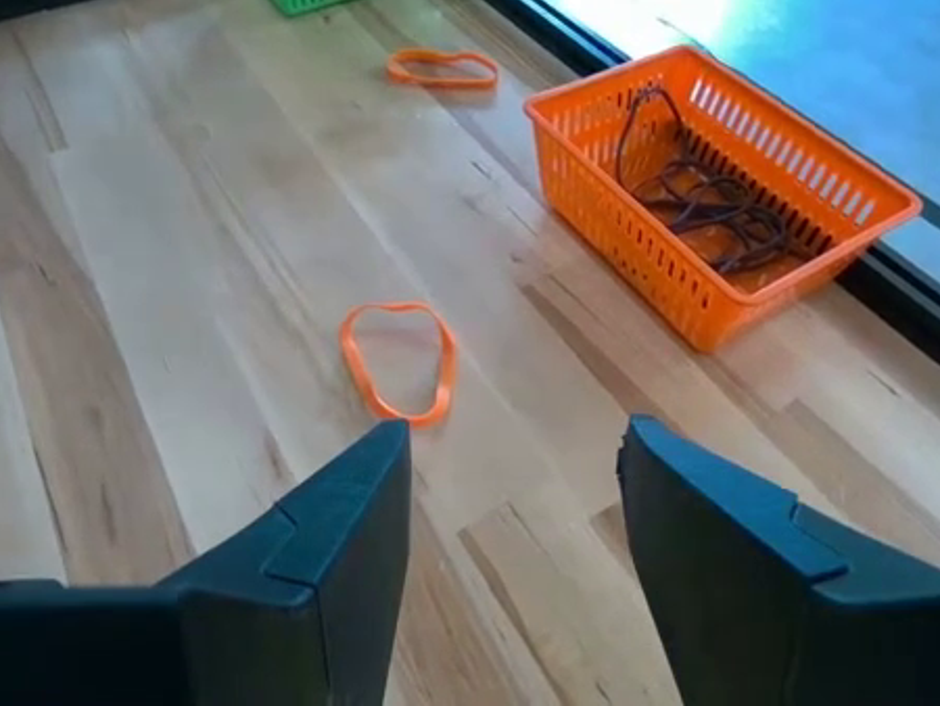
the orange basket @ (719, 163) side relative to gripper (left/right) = right
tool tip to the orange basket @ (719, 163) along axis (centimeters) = 28
